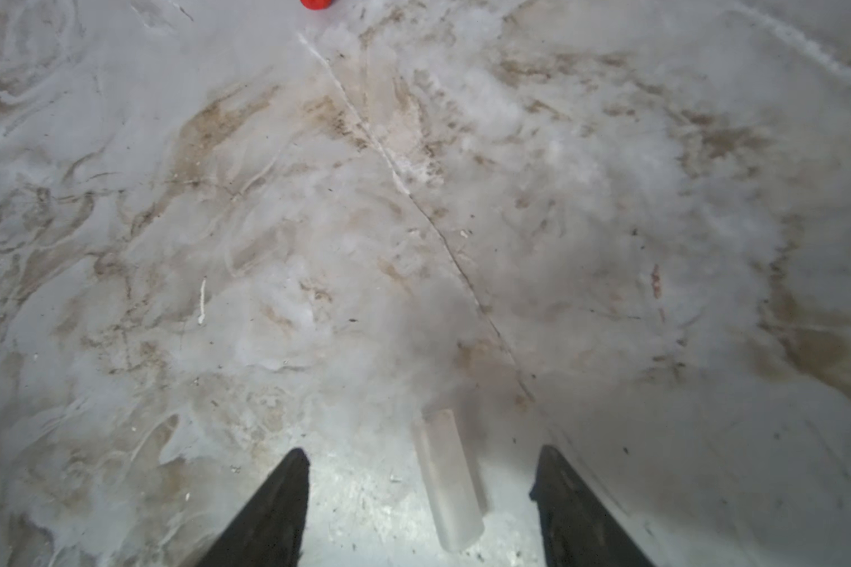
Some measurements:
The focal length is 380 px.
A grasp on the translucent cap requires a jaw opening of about 18 mm.
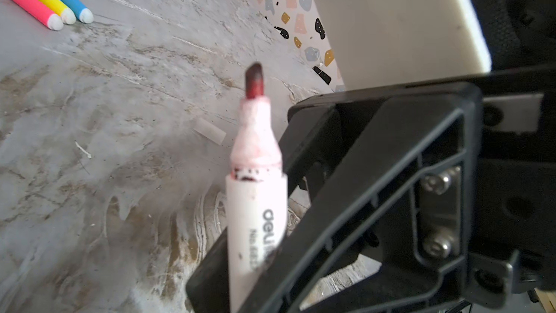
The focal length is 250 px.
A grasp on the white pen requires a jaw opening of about 15 mm.
